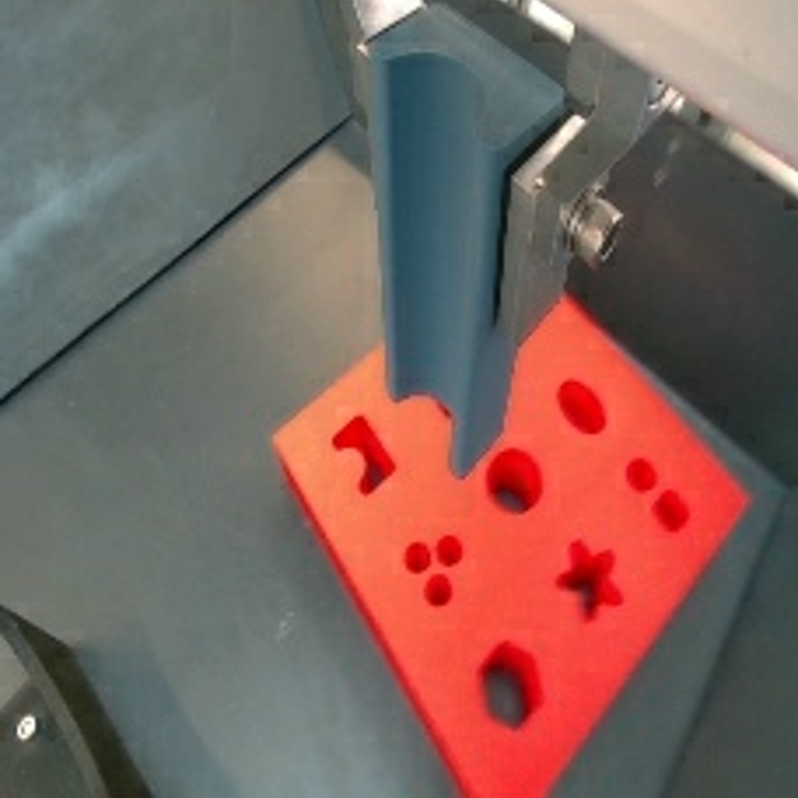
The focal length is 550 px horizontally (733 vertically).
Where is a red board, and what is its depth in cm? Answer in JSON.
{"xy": [512, 600], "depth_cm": 33.0}
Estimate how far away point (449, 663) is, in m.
0.31
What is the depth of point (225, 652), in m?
0.36
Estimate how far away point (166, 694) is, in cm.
34.5
